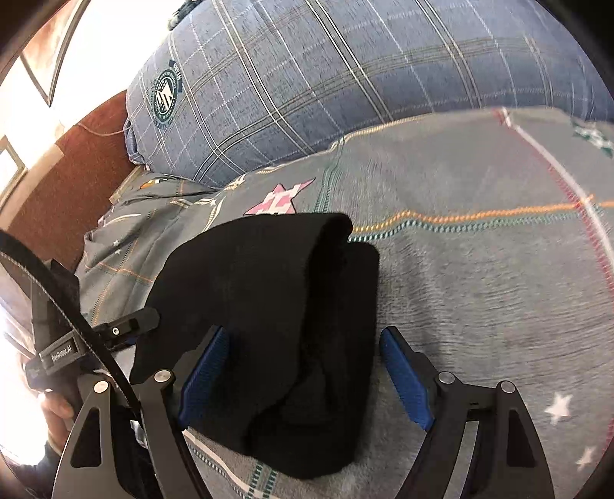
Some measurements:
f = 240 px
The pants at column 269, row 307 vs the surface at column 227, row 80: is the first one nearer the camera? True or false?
True
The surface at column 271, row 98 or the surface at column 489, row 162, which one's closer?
The surface at column 489, row 162
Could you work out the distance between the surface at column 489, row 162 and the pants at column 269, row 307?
208 millimetres
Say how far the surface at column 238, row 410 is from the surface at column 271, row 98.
409 millimetres
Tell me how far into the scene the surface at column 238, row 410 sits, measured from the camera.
98 millimetres
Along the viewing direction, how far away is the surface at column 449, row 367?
90 millimetres
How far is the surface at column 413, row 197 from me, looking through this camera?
164 millimetres
